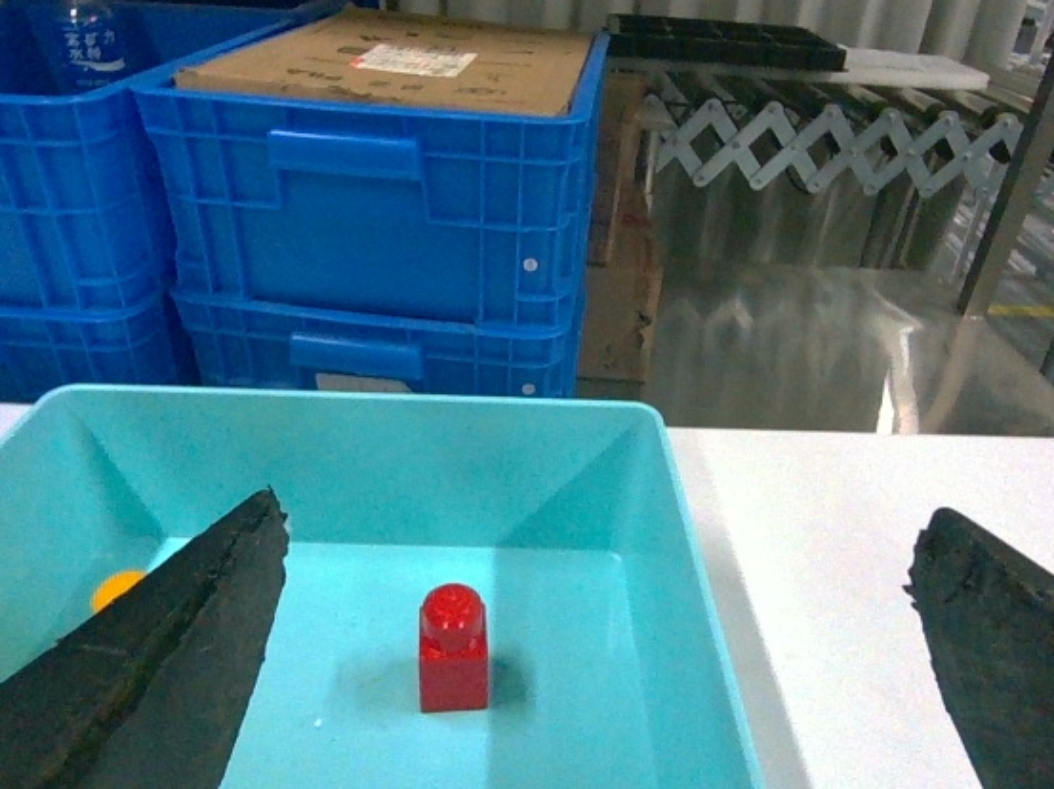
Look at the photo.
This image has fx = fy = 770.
Depth from the camera, the red block near (452,650) as reference: is the dark blue crate near (445,216) closer or farther?
Farther
To bring the red block near (452,650) over to the blue box near (546,504), does the robot need to move it down or up in the image?
Up
Would a 2.7 inches gap between the fingers be wide enough for the red block near (452,650)? Reply YES or NO.
YES
Relative to the dark blue crate near (445,216), is the blue box near (546,504) up or down in the image?
Down
